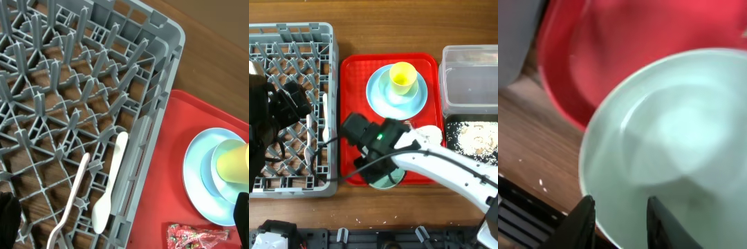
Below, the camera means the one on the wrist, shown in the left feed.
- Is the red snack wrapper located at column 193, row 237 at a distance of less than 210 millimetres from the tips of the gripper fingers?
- No.
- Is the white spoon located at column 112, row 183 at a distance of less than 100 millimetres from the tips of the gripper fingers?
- No.
